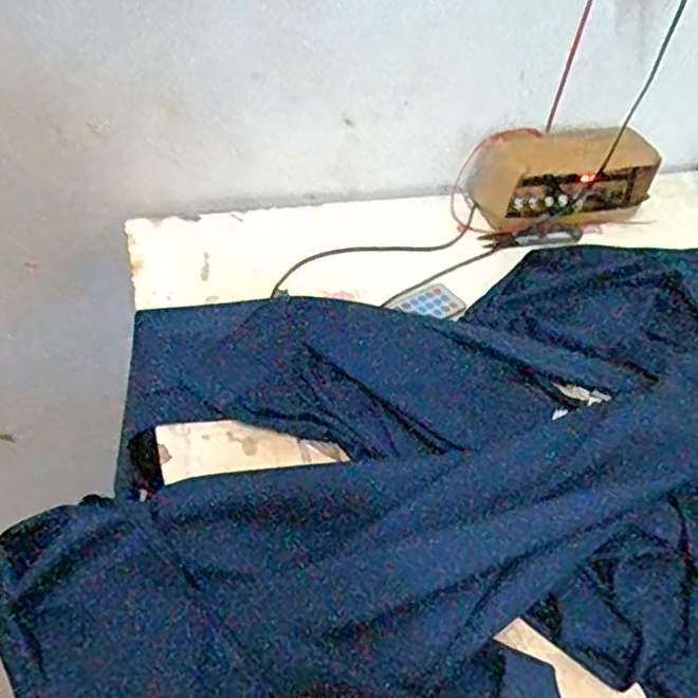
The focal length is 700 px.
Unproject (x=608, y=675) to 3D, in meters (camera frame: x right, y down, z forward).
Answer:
(0.157, 0.197, 0.423)

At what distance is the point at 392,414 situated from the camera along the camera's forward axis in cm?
53.0

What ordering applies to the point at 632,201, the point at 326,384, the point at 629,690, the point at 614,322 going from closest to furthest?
1. the point at 629,690
2. the point at 326,384
3. the point at 614,322
4. the point at 632,201

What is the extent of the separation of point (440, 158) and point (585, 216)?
17.0 centimetres

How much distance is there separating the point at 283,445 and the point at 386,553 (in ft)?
0.422

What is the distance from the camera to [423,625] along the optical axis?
1.358ft

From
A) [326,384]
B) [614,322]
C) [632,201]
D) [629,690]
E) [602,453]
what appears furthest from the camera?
[632,201]

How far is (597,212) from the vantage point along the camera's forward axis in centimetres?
77.2

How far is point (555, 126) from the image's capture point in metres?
0.764

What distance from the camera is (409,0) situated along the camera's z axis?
0.651 metres

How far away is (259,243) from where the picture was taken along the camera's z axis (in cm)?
68.7

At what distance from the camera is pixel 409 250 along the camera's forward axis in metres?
0.709

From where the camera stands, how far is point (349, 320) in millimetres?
580

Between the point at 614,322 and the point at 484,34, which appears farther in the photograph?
the point at 484,34

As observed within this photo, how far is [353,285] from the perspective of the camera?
0.666 metres

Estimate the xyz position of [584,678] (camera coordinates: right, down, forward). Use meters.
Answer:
(0.145, 0.203, 0.431)

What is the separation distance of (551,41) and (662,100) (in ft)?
0.732

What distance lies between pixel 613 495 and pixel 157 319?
15.41 inches

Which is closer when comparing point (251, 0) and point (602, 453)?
point (602, 453)

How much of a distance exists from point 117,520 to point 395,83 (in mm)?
488

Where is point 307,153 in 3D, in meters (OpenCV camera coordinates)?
(-0.043, -0.202, 0.726)

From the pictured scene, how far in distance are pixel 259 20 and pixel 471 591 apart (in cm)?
49.7

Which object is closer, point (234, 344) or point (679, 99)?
point (234, 344)
